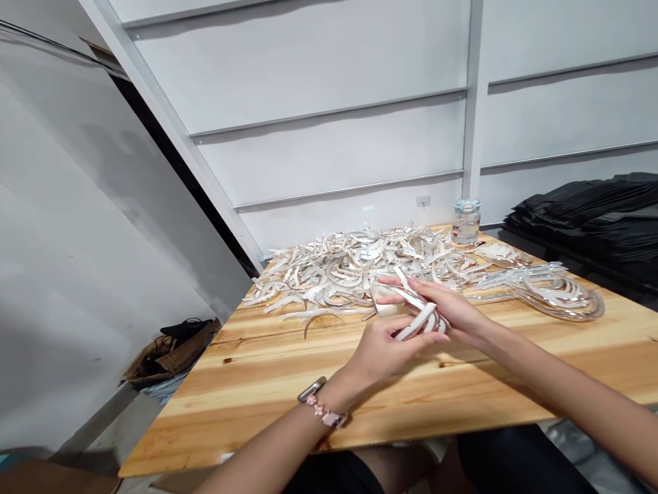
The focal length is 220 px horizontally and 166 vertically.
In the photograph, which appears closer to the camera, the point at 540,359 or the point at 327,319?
the point at 540,359

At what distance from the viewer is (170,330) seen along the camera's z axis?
1.34 meters

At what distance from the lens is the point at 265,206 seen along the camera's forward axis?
86.5cm

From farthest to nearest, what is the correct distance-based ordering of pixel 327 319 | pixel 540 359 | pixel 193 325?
pixel 193 325 > pixel 327 319 > pixel 540 359

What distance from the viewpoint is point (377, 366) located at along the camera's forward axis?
0.766 feet

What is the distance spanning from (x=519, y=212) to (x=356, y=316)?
29.40 inches

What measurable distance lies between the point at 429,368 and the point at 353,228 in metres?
0.68

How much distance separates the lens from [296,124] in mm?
688

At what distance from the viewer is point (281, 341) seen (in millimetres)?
426

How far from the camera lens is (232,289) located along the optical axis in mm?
1577

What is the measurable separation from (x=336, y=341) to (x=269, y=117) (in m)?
0.84

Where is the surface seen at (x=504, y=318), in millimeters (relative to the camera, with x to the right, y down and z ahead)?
(313, 172, 347)

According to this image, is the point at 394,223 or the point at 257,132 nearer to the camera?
the point at 257,132

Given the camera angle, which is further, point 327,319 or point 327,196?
point 327,196

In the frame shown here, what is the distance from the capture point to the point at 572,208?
1.622 feet

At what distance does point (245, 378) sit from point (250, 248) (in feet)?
2.14

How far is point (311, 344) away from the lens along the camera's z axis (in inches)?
15.83

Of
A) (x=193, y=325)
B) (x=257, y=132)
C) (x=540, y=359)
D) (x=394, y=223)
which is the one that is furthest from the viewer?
(x=193, y=325)

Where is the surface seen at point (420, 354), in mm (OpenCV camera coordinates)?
(143, 224, 320)

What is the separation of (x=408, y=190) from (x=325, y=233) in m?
0.39

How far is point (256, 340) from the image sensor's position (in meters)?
0.45

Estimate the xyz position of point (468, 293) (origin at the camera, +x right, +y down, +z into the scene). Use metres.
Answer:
(0.296, 0.132, 0.425)

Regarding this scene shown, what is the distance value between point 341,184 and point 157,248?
3.294ft
